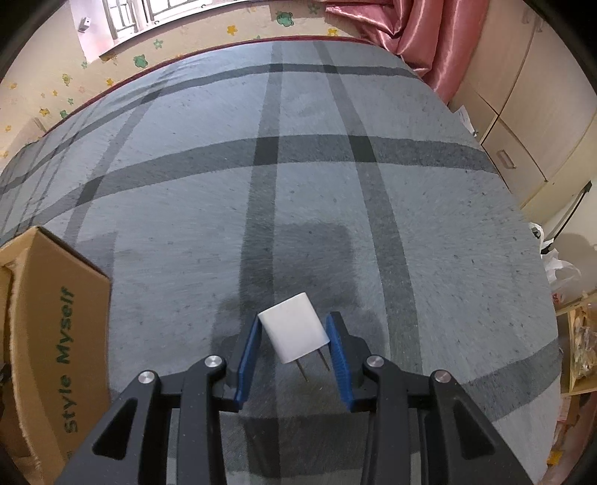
Prompt: To drag a selection box from the center of the grey plaid bedcover at (317,186) to the center of the small white plug charger at (294,331) in top-origin pixel coordinates, would the y displacement be positive or negative?
Response: Positive

Prompt: Which statement about distance from the camera is false: the grey plaid bedcover at (317,186) is nearer or the small white plug charger at (294,331) is nearer?
Response: The grey plaid bedcover is nearer

